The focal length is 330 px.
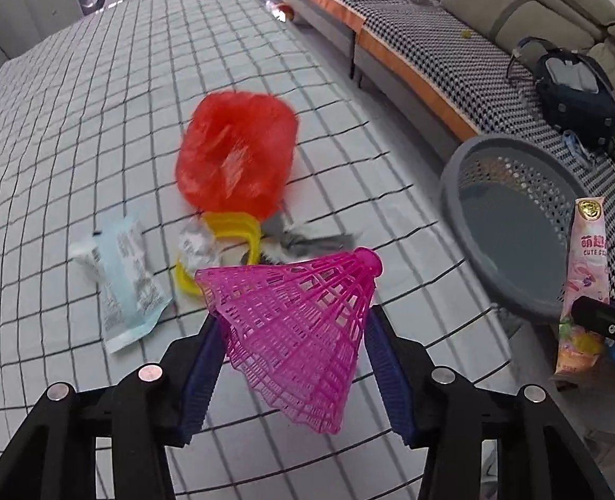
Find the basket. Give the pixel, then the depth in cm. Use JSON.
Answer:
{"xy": [449, 203], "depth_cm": 33.1}

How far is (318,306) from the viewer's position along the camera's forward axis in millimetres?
118

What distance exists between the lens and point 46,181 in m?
0.317

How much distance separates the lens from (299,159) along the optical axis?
0.321 meters

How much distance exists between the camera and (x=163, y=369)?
0.250 ft

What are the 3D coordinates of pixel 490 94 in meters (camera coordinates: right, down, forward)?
(0.587, -0.481, 0.828)

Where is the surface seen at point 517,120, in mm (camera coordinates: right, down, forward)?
(644, -379, 778)

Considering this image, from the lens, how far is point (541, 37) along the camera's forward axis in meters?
0.846

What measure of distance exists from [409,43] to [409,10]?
0.378 meters

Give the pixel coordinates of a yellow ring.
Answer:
(233,221)

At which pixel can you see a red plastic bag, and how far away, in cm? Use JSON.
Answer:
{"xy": [238, 155], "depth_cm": 24.9}

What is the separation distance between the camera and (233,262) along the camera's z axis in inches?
10.63

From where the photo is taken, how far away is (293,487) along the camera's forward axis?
19.0 cm

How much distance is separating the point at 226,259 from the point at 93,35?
734 mm

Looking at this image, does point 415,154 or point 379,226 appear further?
point 415,154

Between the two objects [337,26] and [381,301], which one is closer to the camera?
[381,301]

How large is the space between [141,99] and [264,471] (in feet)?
1.519

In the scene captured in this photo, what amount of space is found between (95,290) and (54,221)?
0.393 ft

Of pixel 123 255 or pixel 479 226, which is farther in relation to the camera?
pixel 479 226

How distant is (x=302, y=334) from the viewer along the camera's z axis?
113 millimetres

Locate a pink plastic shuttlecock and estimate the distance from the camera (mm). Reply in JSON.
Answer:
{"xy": [297, 326], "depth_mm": 113}

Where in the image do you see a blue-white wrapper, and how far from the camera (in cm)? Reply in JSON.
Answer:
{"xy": [128, 278], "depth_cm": 22.8}
